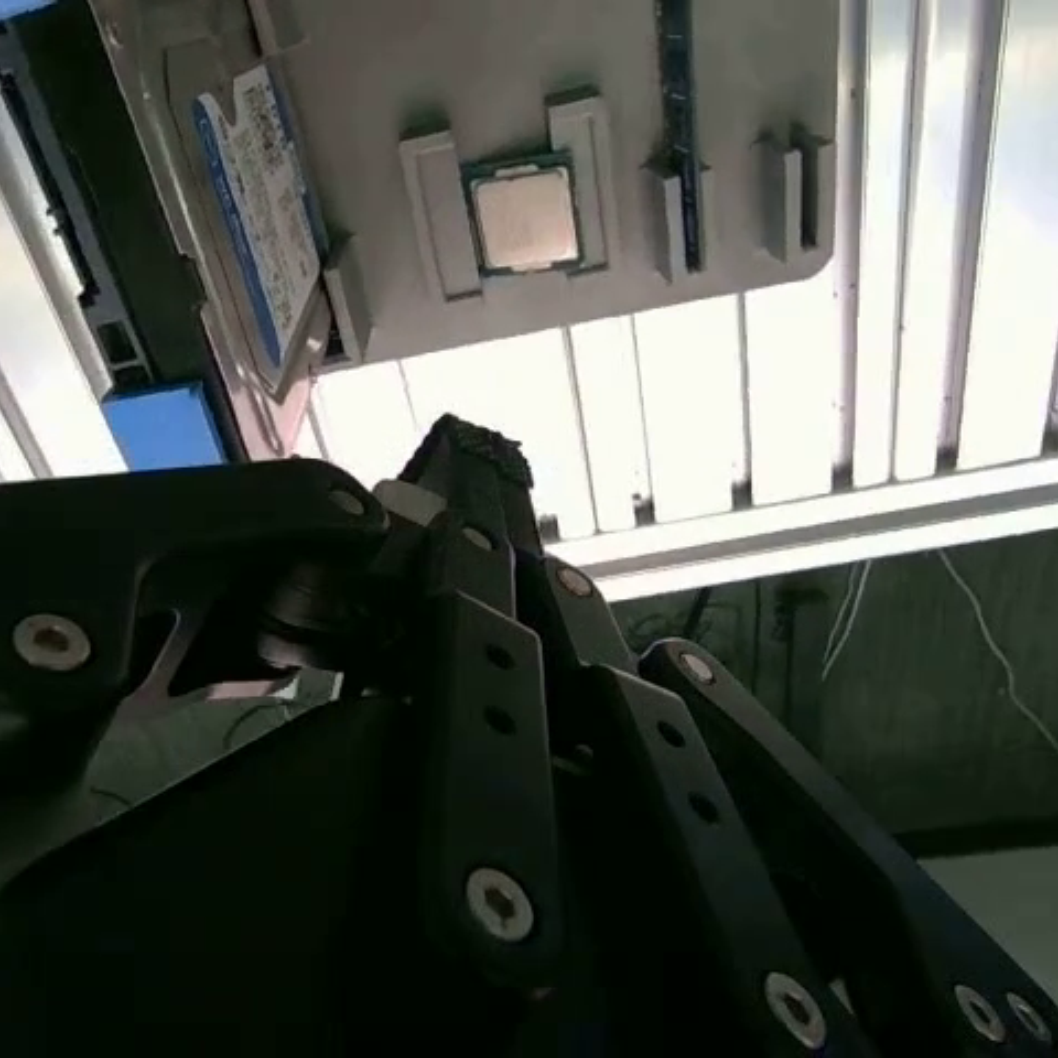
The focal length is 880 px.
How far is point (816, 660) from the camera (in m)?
1.466
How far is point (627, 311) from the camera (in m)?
0.311
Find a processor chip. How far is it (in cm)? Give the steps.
Location: (527, 221)
Opposite edges: (517, 166), (530, 271)
Span in the image = sqrt((530 - 517)**2 + (271 - 166)**2) = 106 px
Real span ~ 3.4 cm
Distance = focal length * real span / span in the image = 880 * 3.4 / 106 = 28.2 cm
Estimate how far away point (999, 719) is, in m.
1.521
